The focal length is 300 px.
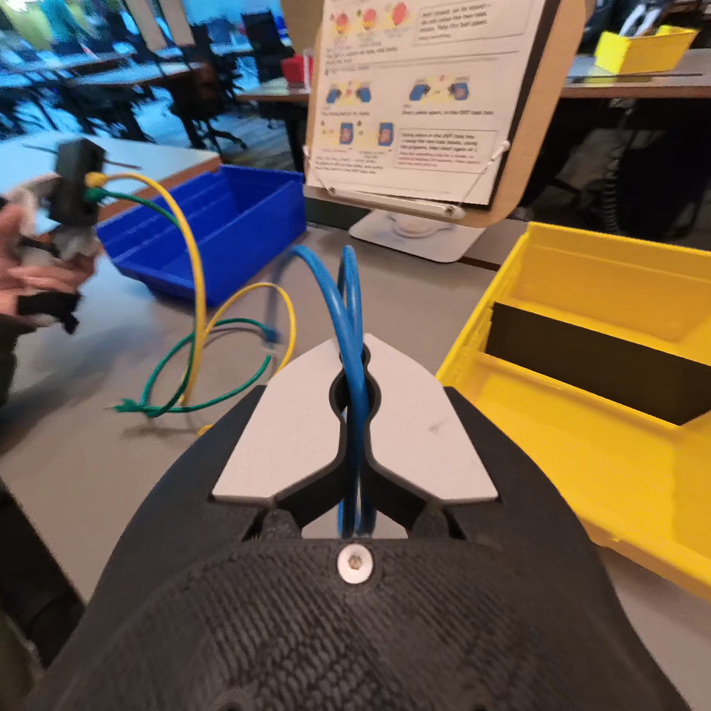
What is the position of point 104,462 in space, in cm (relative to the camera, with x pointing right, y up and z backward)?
(-26.8, -11.4, -31.9)

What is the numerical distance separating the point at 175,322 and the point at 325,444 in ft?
1.57

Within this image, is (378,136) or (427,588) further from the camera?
(378,136)

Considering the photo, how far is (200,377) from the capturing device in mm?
385

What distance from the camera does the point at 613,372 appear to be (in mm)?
281

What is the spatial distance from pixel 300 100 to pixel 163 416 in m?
2.04

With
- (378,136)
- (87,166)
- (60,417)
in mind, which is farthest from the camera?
(378,136)

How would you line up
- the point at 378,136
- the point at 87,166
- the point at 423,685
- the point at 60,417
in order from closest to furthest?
the point at 423,685
the point at 87,166
the point at 60,417
the point at 378,136

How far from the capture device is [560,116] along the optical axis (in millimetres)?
1261

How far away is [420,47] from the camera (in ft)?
1.22

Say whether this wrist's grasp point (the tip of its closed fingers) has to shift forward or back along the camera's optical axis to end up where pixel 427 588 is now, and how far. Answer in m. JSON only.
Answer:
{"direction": "back", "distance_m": 0.098}

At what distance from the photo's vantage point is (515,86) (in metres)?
0.34

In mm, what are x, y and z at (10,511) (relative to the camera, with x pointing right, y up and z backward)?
(-369, -168, -320)

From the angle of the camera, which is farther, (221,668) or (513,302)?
(513,302)

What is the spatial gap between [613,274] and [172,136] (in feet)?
17.70

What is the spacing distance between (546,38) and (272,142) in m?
4.17

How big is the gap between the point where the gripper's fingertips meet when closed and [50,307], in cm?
37.6

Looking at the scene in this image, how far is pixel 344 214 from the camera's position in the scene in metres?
0.65

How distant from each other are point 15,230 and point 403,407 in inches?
18.04

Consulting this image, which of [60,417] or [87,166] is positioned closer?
[87,166]

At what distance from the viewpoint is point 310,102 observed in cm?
45.9

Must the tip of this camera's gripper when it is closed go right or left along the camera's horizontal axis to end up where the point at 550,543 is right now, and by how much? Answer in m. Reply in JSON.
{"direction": "right", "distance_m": 0.037}

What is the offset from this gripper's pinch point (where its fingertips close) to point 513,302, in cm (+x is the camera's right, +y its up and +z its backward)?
(22.2, 6.7, -27.5)

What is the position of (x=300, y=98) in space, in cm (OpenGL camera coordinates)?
(-31.3, 146.1, -169.7)

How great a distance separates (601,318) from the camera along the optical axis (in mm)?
378

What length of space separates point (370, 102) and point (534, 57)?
0.20 metres

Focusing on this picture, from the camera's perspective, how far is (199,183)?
586 millimetres
